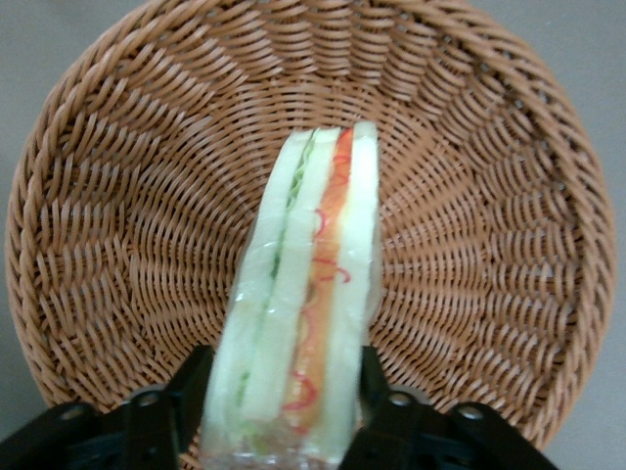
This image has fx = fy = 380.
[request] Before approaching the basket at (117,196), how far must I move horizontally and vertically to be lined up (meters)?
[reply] 0.10 to the left and 0.07 up
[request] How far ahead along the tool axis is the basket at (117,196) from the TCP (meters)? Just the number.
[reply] 0.07
